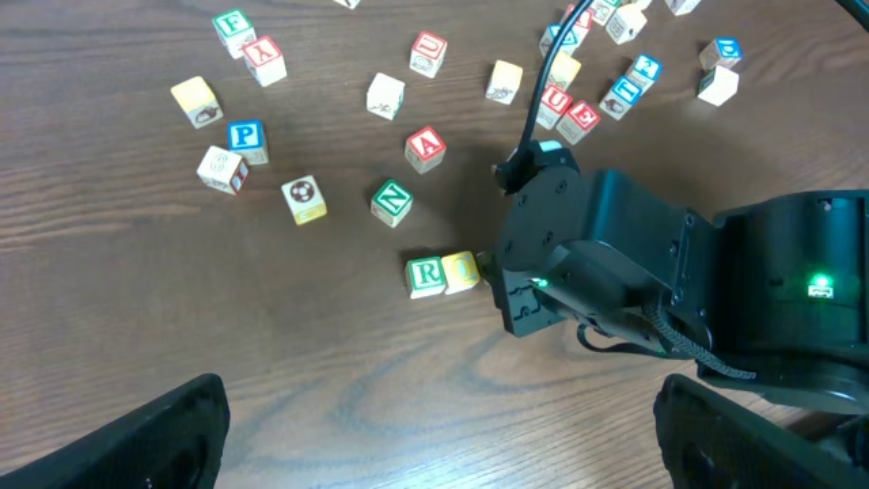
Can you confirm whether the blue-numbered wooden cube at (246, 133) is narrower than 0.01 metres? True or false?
false

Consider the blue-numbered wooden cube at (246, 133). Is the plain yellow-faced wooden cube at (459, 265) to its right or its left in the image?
right

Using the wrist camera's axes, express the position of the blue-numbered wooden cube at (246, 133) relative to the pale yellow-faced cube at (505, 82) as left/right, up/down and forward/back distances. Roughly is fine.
0.25 metres left, 0.07 metres down, 0.07 metres back

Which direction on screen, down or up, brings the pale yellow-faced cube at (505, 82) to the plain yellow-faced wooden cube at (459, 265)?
down

